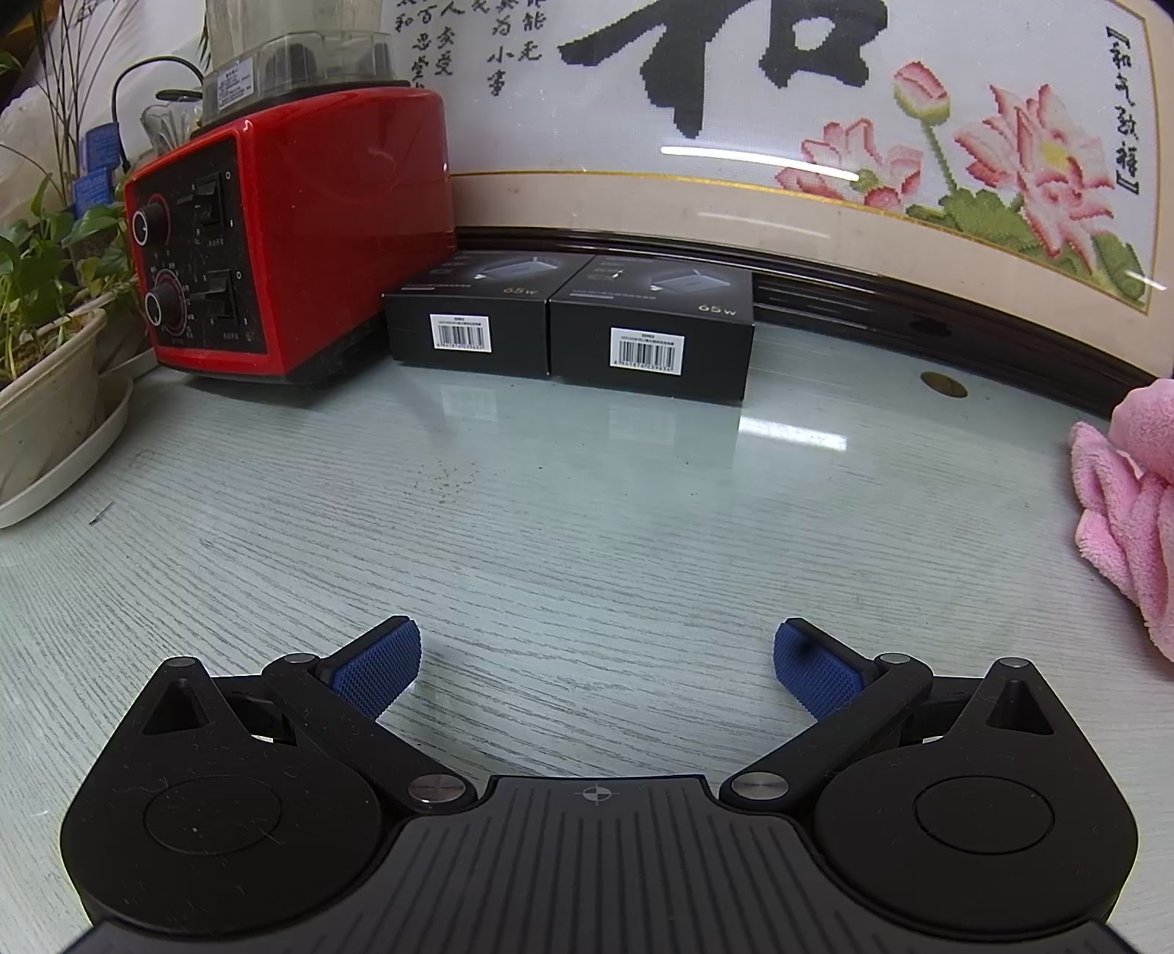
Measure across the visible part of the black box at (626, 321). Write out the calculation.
True size: about 10.1 cm
Edge pixels: (549, 311), (752, 338)
Size in pixels = sqrt((752 - 549)^2 + (338 - 311)^2) = 205 px
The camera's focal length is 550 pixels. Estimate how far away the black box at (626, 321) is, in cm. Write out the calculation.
Depth = focal length * true size / size in pixels = 550 * 10.1 / 205 = 27.1 cm
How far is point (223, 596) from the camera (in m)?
0.169
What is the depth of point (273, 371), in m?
0.246
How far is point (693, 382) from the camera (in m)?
0.268
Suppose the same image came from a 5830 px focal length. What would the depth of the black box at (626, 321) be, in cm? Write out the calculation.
Depth = focal length * true size / size in pixels = 5830 * 10.1 / 205 = 287.2 cm
